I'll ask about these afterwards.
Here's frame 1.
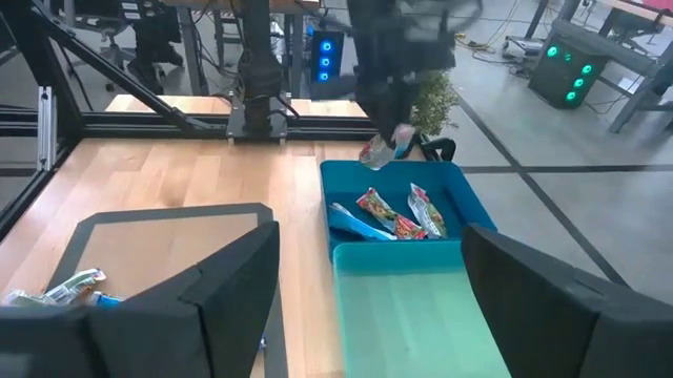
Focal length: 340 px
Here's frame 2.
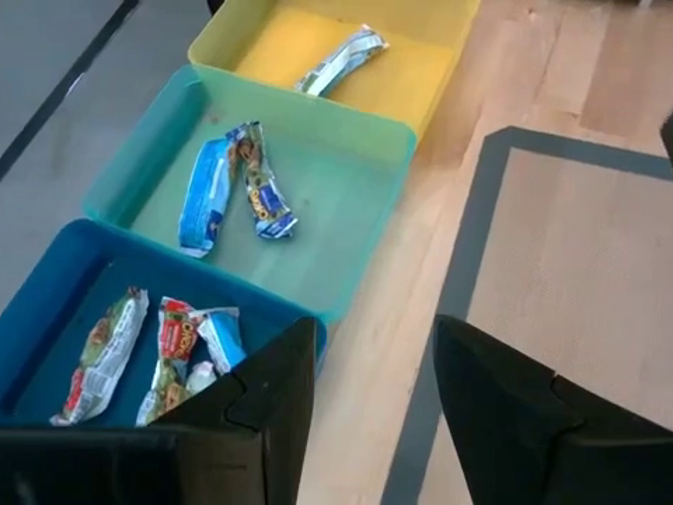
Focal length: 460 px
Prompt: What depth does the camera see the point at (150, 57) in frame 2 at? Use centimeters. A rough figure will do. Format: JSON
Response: {"estimate_cm": 180}

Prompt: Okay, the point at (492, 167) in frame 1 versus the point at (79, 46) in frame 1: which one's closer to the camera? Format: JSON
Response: {"estimate": "point at (79, 46) in frame 1"}

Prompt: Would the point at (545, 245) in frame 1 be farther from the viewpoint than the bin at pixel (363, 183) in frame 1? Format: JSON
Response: {"estimate": true}

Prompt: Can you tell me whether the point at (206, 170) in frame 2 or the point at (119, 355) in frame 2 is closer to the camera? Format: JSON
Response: {"estimate": "point at (119, 355) in frame 2"}

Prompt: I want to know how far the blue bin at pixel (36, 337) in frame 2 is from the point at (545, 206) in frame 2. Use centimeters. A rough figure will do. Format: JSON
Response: {"estimate_cm": 48}

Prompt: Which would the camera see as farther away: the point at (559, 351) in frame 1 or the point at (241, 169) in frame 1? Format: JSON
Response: {"estimate": "point at (241, 169) in frame 1"}

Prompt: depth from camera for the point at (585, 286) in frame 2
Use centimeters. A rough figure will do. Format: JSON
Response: {"estimate_cm": 39}

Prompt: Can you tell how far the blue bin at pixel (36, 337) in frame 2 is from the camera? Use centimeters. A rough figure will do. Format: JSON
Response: {"estimate_cm": 39}

